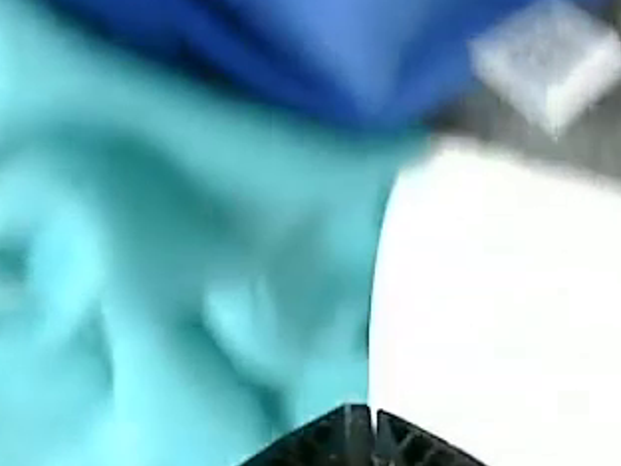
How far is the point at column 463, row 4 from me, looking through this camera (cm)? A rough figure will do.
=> 16 cm
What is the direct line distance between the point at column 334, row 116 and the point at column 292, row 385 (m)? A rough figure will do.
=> 0.05 m
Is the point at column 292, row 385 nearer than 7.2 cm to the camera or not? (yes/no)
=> no
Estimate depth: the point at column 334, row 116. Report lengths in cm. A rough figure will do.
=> 17 cm
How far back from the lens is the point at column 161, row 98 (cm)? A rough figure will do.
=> 16 cm
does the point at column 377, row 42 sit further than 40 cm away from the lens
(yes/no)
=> no
